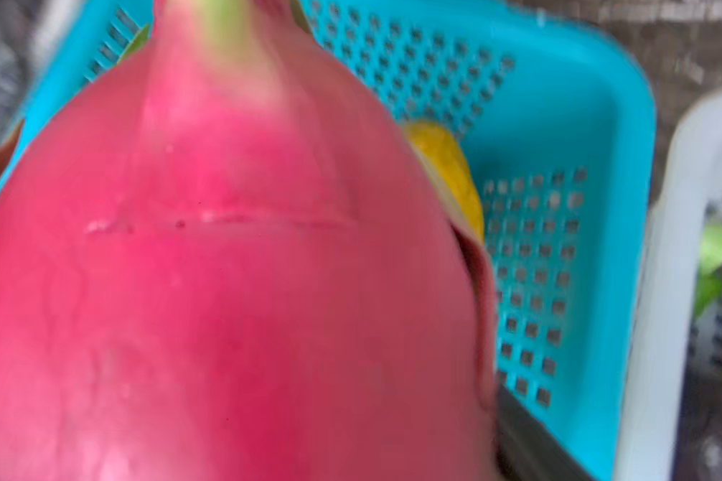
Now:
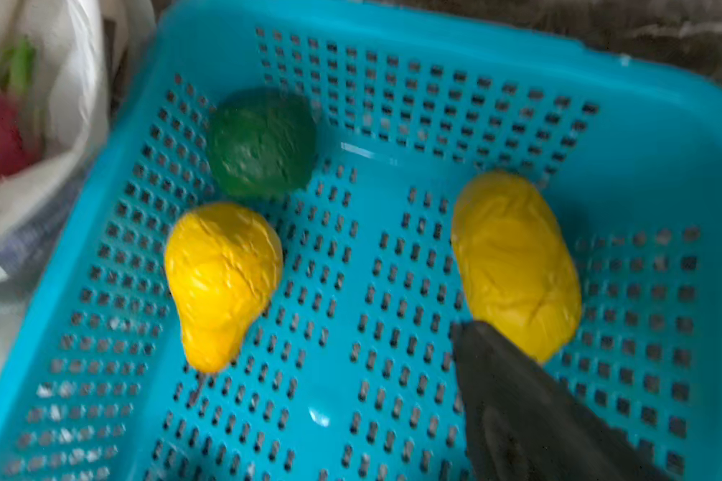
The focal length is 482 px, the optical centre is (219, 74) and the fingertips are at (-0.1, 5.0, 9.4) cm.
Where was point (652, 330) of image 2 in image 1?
[541, 258]
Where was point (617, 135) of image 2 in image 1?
[528, 89]
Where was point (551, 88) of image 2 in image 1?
[474, 41]
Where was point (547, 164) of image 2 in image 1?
[465, 117]
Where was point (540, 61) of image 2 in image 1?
[467, 13]
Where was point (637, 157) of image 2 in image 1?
[544, 111]
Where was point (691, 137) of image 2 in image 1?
[589, 91]
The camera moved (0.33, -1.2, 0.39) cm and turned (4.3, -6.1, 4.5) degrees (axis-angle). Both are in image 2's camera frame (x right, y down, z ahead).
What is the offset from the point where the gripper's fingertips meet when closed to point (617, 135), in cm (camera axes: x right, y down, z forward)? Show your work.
Same point in image 1: (528, 89)
Lens distortion: small, but non-square pixels can throw off triangulation
Estimated depth ≈ 21.1 cm
Right of the camera ≈ 17.5 cm
Down from the camera ≈ 2.5 cm
Offset = (right, down, depth) − fingertips = (17.5, 2.5, 21.1) − (-0.1, 5.0, 9.4) = (17.6, -2.5, 11.7) cm
Between the fingers? no
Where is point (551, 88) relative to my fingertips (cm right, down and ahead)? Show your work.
Same point in image 1: (474, 41)
Lens distortion: small, but non-square pixels can throw off triangulation
Estimated depth ≈ 21.1 cm
Right of the camera = (x − centre x) × depth ÷ focal length = (551 − 219) × 21.1 ÷ 482 = 14.5 cm
Down from the camera = (y − centre y) × depth ÷ focal length = (88 − 74) × 21.1 ÷ 482 = 0.6 cm
Offset = (right, down, depth) − fingertips = (14.5, 0.6, 21.1) − (-0.1, 5.0, 9.4) = (14.6, -4.4, 11.7) cm
Between the fingers? no
